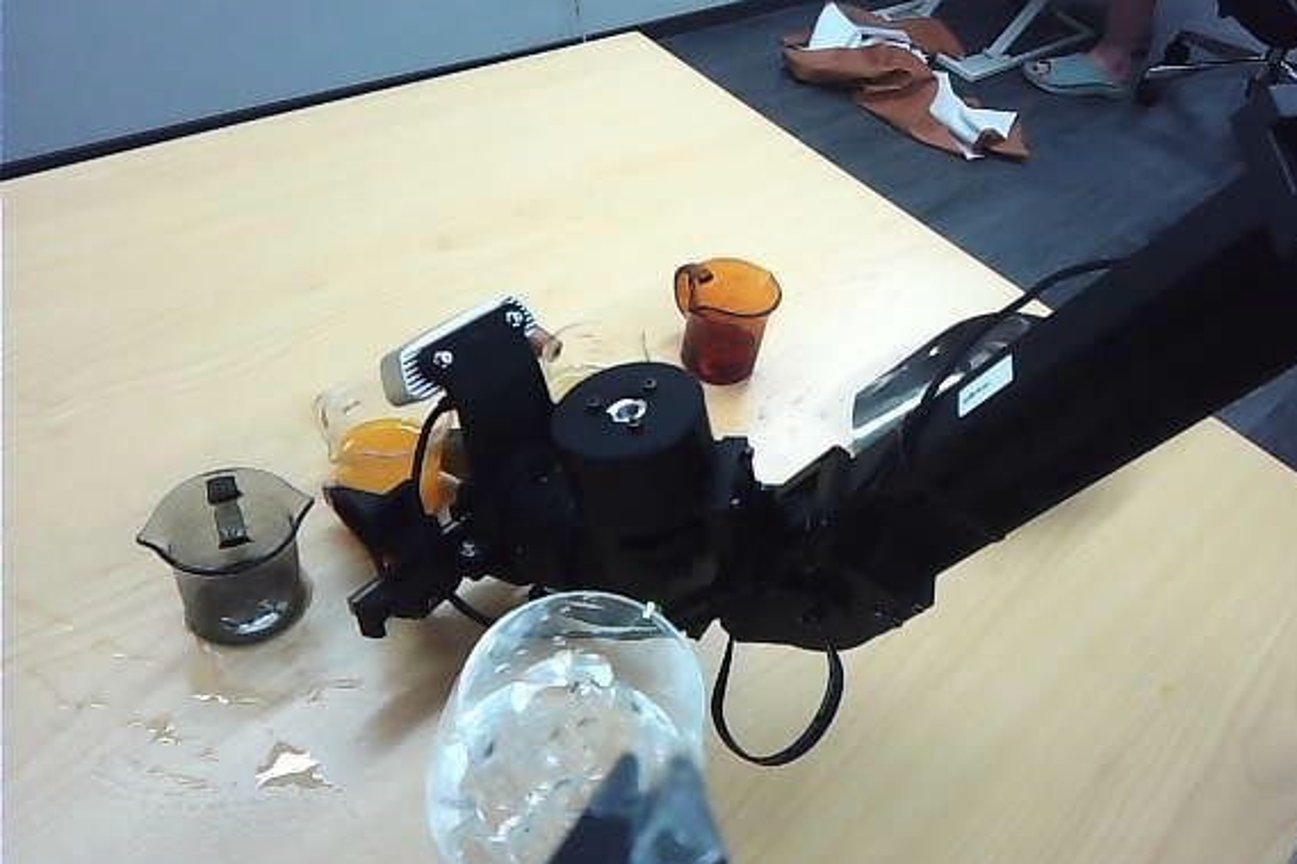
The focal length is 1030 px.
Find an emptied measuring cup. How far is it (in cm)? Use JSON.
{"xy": [224, 527], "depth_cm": 47.9}
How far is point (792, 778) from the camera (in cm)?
48.0
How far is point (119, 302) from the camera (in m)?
0.62
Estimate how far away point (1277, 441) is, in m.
2.04
